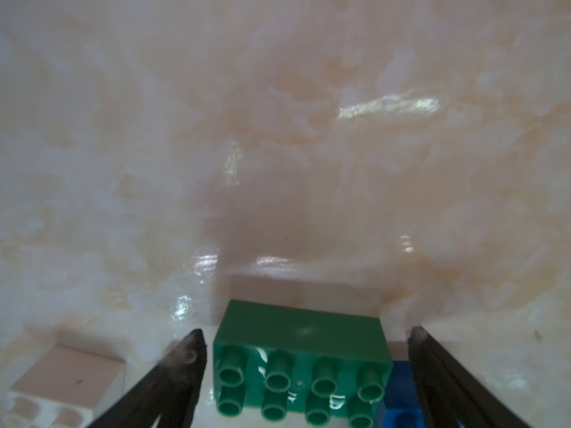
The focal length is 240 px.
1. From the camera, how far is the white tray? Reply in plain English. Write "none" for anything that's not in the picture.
none
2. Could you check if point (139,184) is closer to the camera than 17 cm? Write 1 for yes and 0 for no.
1
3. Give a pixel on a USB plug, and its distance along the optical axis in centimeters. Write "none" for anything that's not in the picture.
none
